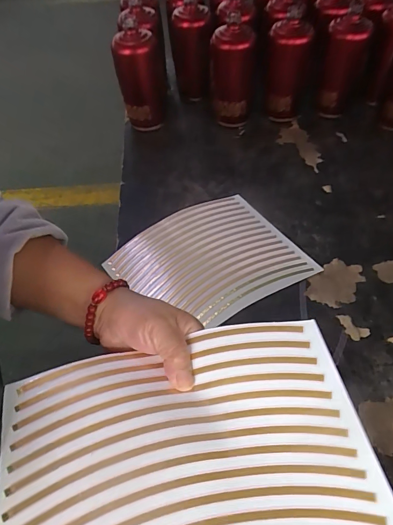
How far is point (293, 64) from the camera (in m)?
0.650
